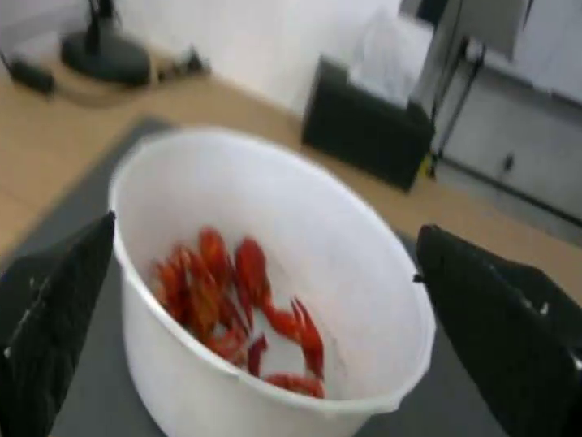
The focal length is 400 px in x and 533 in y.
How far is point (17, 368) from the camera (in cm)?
8.2
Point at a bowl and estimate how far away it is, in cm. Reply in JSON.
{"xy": [226, 407], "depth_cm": 21.1}
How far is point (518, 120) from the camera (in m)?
2.621
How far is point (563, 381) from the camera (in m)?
0.073
